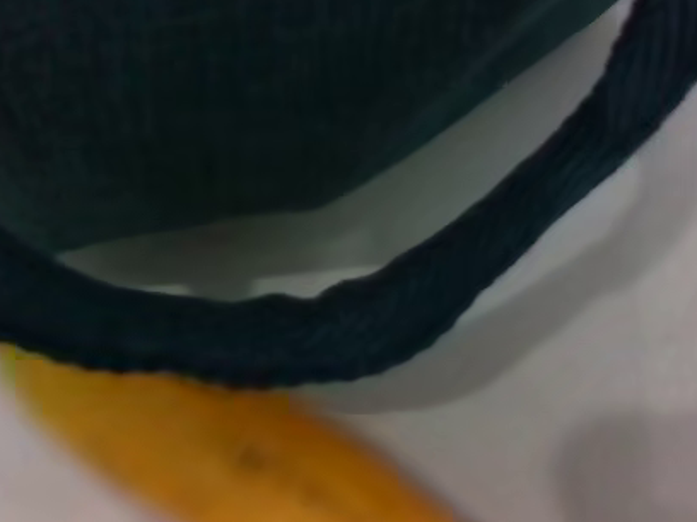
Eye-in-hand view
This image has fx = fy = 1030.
> Depth estimate for the point at (515, 440), please. Measure in mm.
285 millimetres.
> In the actual world, the point at (506, 388) is how far from the point at (689, 379)? Measure in mm.
50 millimetres.
> How far back from the lens is the point at (689, 379)? Measure in mm.
290 millimetres.
> how about the point at (506, 388), is it farther than 400 millimetres from the camera
Reply YES or NO.
NO.
> Find out if the point at (573, 413) is farther than 200 millimetres from the camera
Reply YES or NO.
YES.
> Less than 100 millimetres from the camera: is that where the point at (414, 389) is? Reply YES or NO.
NO.
> Estimate depth: the point at (414, 475). Measure in mm.
282 millimetres.
> is the point at (593, 423) closer than 140 millimetres to the camera
Reply YES or NO.
NO.
